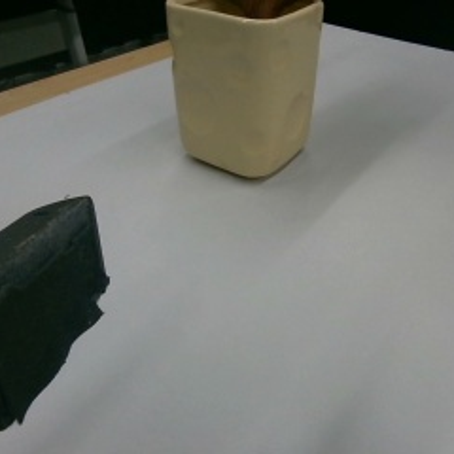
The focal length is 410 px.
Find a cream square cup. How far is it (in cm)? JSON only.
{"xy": [248, 89], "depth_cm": 25.1}
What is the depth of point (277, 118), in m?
0.268
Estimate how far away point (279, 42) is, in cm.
23.7
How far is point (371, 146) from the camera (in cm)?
35.0
